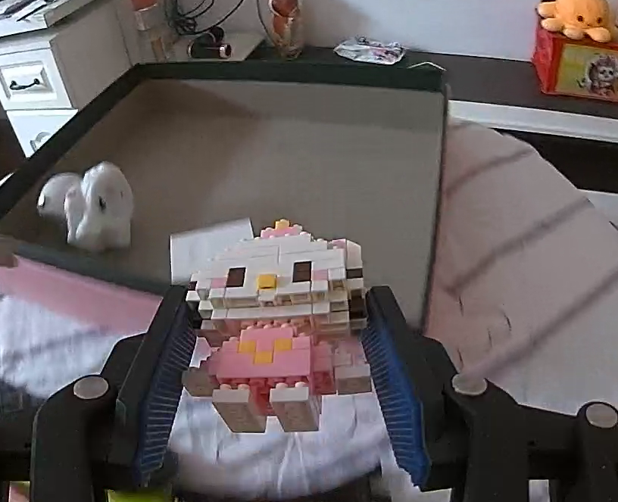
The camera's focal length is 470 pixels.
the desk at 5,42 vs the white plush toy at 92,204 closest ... white plush toy
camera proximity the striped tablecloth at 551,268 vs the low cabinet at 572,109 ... striped tablecloth
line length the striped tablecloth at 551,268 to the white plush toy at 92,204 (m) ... 0.28
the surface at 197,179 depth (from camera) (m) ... 0.34
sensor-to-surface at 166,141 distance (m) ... 0.38
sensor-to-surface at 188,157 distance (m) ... 0.36
